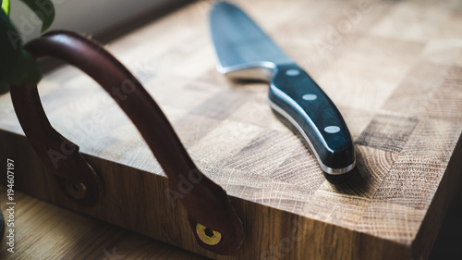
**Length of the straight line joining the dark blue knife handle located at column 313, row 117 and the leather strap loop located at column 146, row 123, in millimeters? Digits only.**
126

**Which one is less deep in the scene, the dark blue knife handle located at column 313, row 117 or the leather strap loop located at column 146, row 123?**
leather strap loop

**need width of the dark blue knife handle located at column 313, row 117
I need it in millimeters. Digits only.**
28

